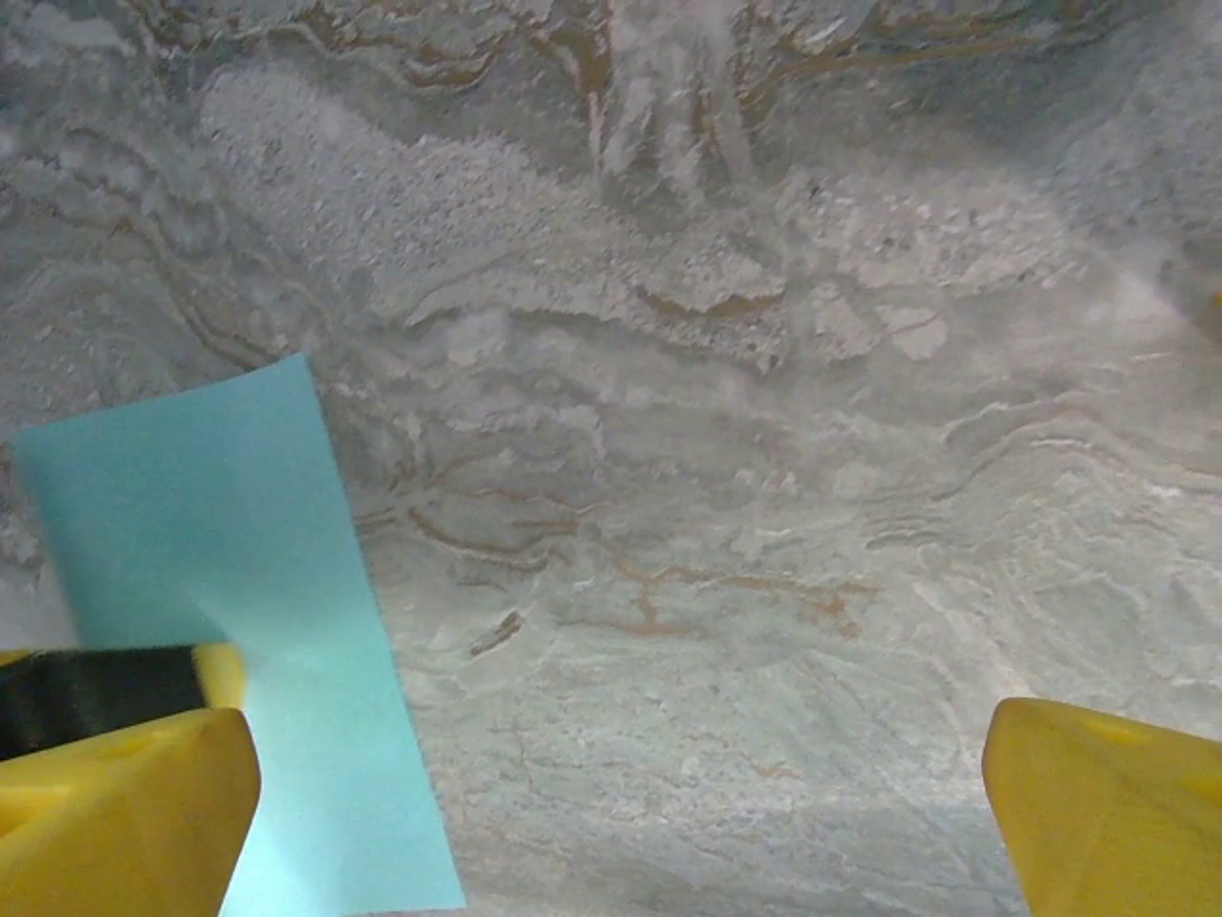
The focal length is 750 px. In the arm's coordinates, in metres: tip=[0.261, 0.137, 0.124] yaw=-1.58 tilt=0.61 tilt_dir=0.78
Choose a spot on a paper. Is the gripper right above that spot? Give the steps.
Paper: at (230, 554)
Spot straight below the gripper: (809, 582)
Gap right in the picture ≈ -0.216 m
Gap up in the picture ≈ -0.003 m
Picture right, in the arm's axes = (cos(yaw), sin(yaw)) = (cos(-1.58), sin(-1.58)) = (-0.009, -1.000)
Picture up, in the arm's axes = (-sin(yaw), cos(yaw)) = (1.000, -0.009)
Move = gap right × picture right + gap up × picture up = -0.216 × (-0.009, -1.000) + (-0.003) × (1.000, -0.009) = (-0.001, 0.216) m
Goal = tip + move = (0.261, 0.137) + (-0.001, 0.216) = (0.260, 0.353) m
Distance to move = √((-0.001)² + 0.216²) = 0.216 m
Lined up (within 0.02 m)? 0.216 ≥ 0.02, so no
